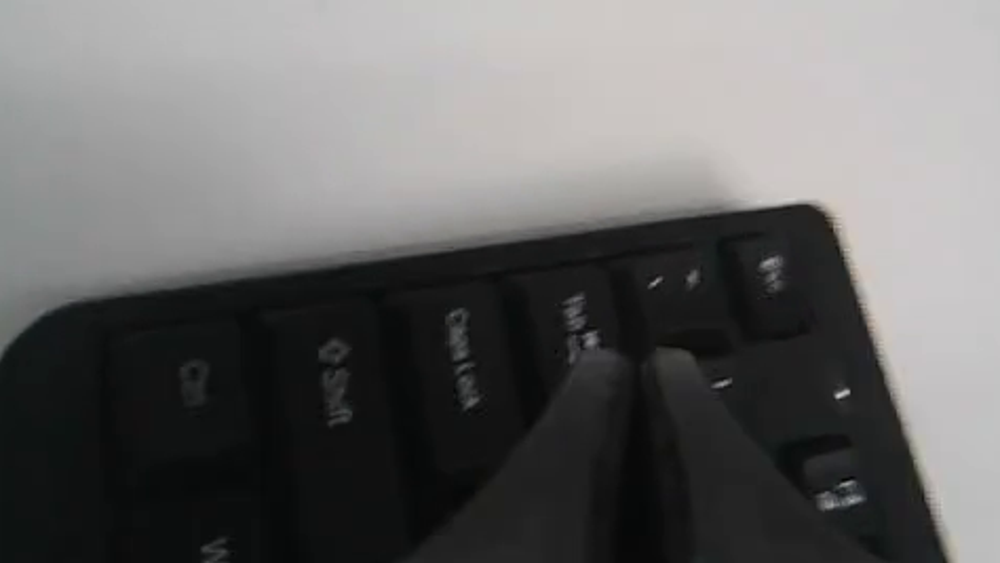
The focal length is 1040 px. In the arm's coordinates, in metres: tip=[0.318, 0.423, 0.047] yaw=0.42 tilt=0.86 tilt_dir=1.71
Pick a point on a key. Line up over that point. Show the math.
Key: pixel (334, 412)
Going straight down, the gripper lands at: (508, 546)
Gap right in the picture ≈ -0.032 m
Gap up in the picture ≈ 0.014 m
Picture right, in the arm's axes = (cos(yaw), sin(yaw)) = (cos(0.42), sin(0.42)) = (0.913, 0.408)
Picture up, in the arm's axes = (-sin(yaw), cos(yaw)) = (-0.408, 0.913)
Move = gap right × picture right + gap up × picture up = -0.032 × (0.913, 0.408) + 0.014 × (-0.408, 0.913) = (-0.035, 0.000) m
Target = tip + move = (0.318, 0.423) + (-0.035, 0.000) = (0.283, 0.423) m
Distance to move = √((-0.035)² + 0.000²) = 0.035 m
Already lined up (within 0.02 m)? 0.035 ≥ 0.02, so no
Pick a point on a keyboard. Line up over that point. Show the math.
Keyboard: pixel (207, 458)
Going straight down, the gripper lands at: (508, 546)
Gap right in the picture ≈ -0.047 m
Gap up in the picture ≈ 0.007 m
Picture right, in the arm's axes = (cos(yaw), sin(yaw)) = (cos(0.42), sin(0.42)) = (0.913, 0.408)
Picture up, in the arm's axes = (-sin(yaw), cos(yaw)) = (-0.408, 0.913)
Move = gap right × picture right + gap up × picture up = -0.047 × (0.913, 0.408) + 0.007 × (-0.408, 0.913) = (-0.046, -0.013) m
Target = tip + move = (0.318, 0.423) + (-0.046, -0.013) = (0.272, 0.410) m
Distance to move = √((-0.046)² + (-0.013)²) = 0.048 m
Already lined up (within 0.02 m)? 0.048 ≥ 0.02, so no
